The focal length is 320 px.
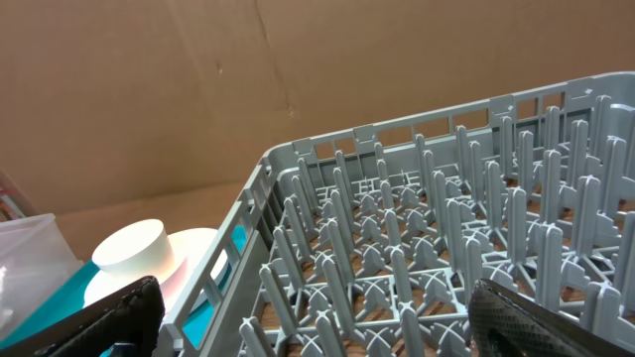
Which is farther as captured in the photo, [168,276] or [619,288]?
[168,276]

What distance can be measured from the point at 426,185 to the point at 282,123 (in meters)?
0.309

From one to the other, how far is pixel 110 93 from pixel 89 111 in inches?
2.96

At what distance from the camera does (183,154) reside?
0.682 metres

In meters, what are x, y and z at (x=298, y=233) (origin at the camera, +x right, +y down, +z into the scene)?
(-0.019, 0.066, 0.378)

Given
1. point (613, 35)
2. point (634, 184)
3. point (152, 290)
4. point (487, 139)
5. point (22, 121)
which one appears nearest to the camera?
point (152, 290)

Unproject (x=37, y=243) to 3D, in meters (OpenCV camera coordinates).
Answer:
(-0.390, 0.093, 0.447)

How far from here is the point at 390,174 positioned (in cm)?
48.2

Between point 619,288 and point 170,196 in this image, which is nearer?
point 619,288

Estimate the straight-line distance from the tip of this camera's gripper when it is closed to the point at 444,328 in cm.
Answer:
19.1

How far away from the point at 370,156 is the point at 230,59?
0.306m

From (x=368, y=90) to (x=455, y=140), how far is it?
0.183m

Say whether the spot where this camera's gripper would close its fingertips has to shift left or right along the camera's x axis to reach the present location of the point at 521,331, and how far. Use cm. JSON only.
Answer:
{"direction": "right", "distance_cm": 4.7}

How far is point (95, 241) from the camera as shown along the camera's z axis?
0.621 meters

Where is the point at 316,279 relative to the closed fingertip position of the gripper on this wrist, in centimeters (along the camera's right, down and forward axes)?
(0.2, 7.5, 25.2)

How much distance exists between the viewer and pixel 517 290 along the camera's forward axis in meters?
0.262

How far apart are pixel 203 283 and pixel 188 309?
30 mm

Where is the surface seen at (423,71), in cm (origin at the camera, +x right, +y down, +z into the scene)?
(18.0, -17.5, 53.3)

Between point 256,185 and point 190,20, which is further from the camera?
point 190,20

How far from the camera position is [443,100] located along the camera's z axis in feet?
1.804

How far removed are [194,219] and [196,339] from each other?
28.9 centimetres

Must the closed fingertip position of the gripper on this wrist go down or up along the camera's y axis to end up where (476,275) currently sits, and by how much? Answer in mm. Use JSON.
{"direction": "down", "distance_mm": 40}

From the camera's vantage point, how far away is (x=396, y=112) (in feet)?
1.873

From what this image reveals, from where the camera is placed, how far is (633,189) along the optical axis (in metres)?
0.335

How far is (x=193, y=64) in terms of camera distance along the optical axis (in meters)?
0.586

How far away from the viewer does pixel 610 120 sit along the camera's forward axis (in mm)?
398

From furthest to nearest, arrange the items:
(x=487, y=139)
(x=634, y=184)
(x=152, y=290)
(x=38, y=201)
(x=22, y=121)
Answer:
(x=38, y=201)
(x=22, y=121)
(x=487, y=139)
(x=634, y=184)
(x=152, y=290)
